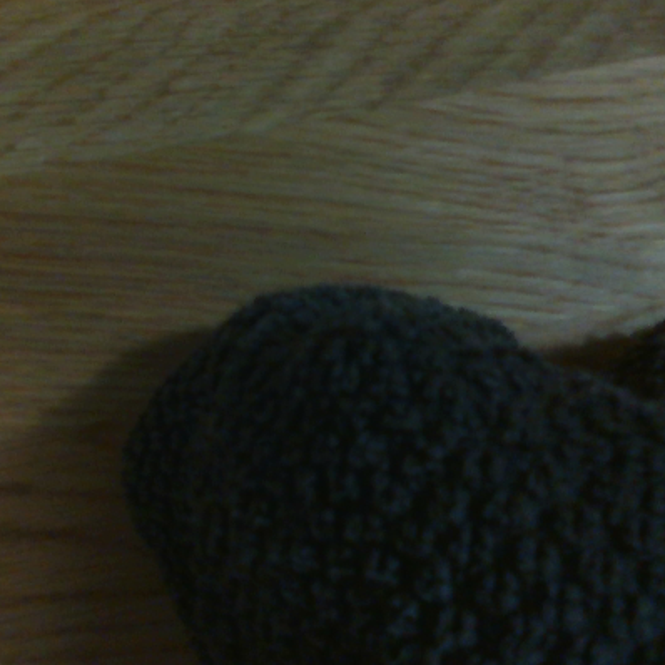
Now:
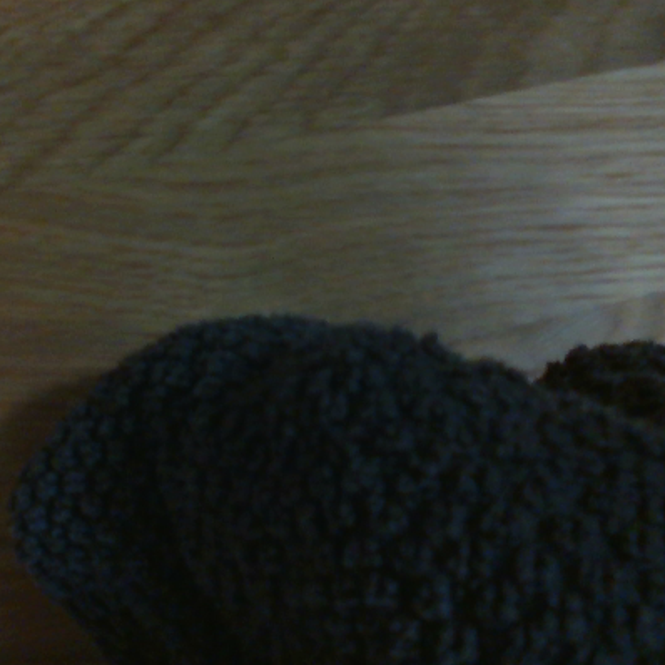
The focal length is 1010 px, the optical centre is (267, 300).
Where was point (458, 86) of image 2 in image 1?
out of view
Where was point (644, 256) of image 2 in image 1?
out of view
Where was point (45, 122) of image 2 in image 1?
[423, 34]
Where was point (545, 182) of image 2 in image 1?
out of view
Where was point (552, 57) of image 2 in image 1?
out of view
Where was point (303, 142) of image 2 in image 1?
out of view
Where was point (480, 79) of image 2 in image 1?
out of view
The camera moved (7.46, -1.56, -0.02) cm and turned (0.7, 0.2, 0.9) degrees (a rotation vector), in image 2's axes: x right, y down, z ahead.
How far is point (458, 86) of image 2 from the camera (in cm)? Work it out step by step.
Match in image 1: out of view, so can't triangulate
Depth: about 21.6 cm
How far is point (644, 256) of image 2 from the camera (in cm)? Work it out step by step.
Match in image 1: out of view, so can't triangulate
Depth: about 21.0 cm
